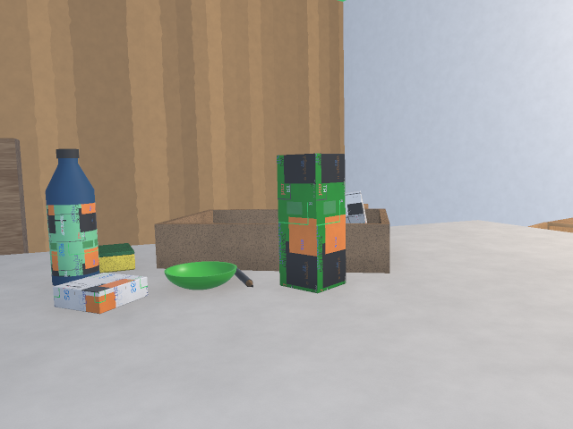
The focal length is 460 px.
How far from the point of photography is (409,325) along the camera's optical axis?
0.463 meters

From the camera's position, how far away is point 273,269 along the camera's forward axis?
2.374ft

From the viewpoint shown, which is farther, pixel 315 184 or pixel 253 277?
pixel 253 277

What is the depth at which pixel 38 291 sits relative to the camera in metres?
0.629

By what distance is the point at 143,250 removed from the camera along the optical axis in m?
0.936

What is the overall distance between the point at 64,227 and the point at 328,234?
14.63 inches

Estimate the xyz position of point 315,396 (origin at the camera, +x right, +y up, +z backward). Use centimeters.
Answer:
(2.1, -13.0, -32.5)

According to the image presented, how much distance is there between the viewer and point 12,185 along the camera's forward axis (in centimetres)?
209.3

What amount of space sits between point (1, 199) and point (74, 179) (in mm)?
1748

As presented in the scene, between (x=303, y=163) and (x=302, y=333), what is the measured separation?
0.749ft

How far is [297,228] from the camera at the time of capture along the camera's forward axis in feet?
1.970

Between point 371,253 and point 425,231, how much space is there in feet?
1.532

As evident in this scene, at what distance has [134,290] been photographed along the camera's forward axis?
0.573 metres

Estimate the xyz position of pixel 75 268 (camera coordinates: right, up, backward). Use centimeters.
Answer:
(-30.2, -7.8, -65.3)

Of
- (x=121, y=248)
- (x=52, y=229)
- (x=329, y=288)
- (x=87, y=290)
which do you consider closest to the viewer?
(x=87, y=290)

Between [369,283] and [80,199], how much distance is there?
1.397 ft

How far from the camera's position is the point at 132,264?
29.66 inches

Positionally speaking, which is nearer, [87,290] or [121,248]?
[87,290]

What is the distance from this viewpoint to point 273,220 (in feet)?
3.183

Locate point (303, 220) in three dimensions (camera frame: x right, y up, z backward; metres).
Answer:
(0.023, -0.008, -0.592)

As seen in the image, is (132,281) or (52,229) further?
(52,229)

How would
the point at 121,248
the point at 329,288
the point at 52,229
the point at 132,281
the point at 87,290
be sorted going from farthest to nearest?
the point at 121,248 → the point at 52,229 → the point at 329,288 → the point at 132,281 → the point at 87,290

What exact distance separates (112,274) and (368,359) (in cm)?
37.7
